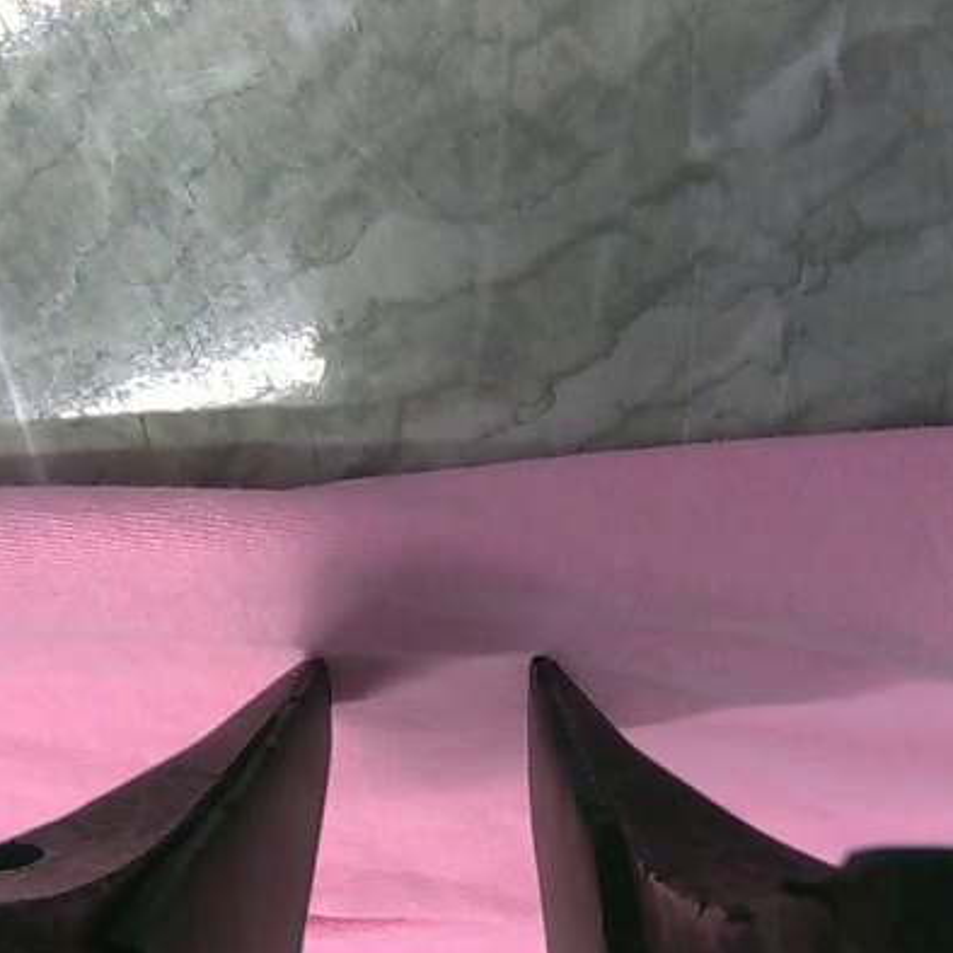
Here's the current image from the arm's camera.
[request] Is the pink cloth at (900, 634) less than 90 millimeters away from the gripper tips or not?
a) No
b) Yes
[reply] b
